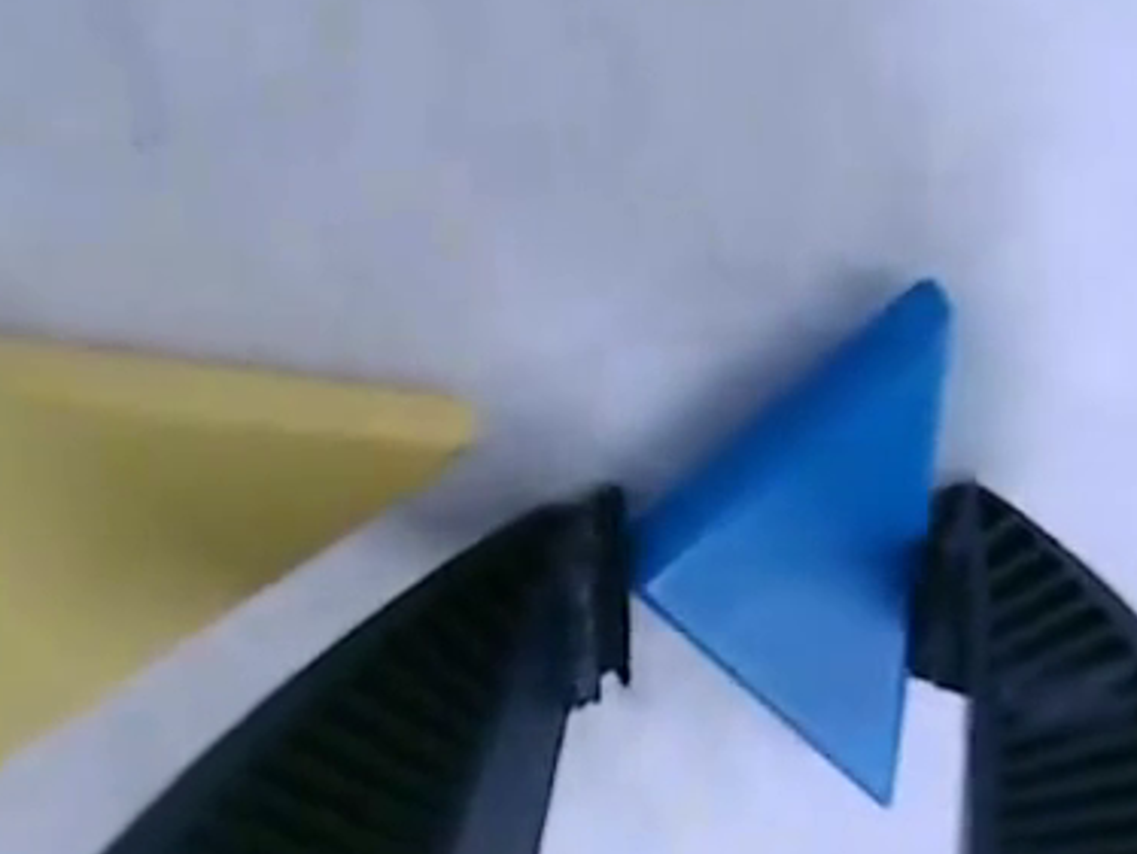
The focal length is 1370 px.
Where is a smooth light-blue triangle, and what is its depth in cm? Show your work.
Location: (828, 475)
Endpoints: (647, 511), (918, 545)
Span in the image = sqrt((918 - 647)**2 + (545 - 511)**2) = 273 px
Physical span ~ 2.3 cm
Depth = focal length * physical span / span in the image = 1370 * 2.3 / 273 = 11.5 cm
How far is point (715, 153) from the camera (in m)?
0.103
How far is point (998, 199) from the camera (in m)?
0.107
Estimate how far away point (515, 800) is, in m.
0.102
